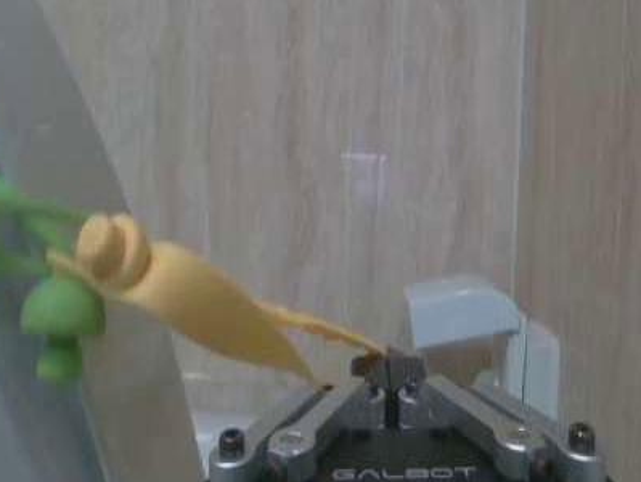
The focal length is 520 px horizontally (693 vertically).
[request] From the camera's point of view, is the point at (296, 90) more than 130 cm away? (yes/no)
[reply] No.
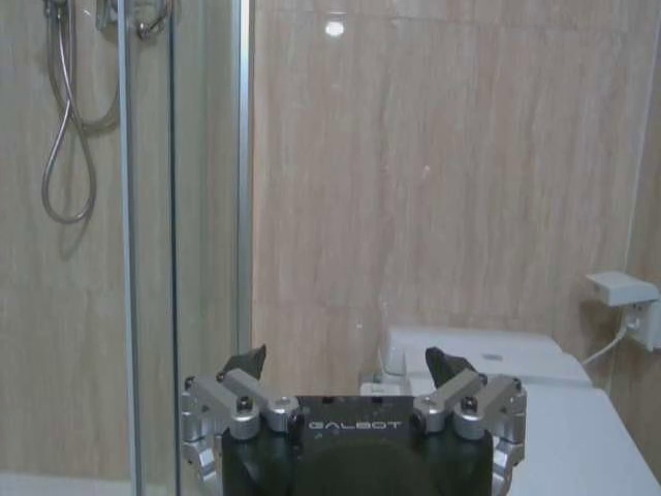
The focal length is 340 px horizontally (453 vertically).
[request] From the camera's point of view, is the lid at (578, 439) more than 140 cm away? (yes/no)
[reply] No.
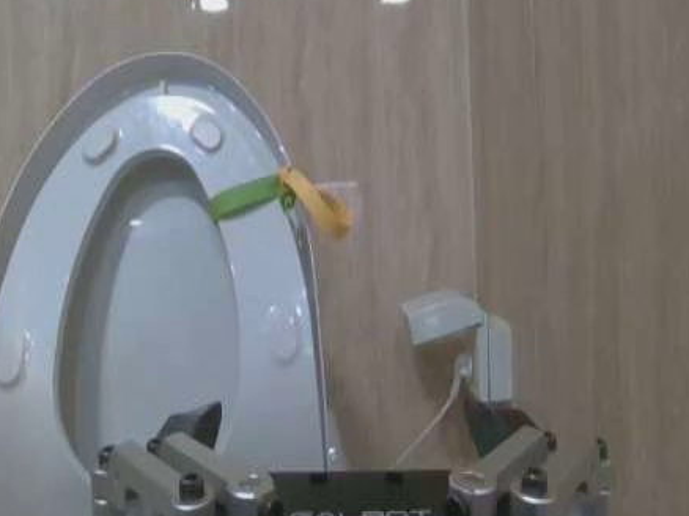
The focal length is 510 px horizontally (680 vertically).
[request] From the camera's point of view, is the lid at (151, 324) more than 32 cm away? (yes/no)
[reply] Yes.
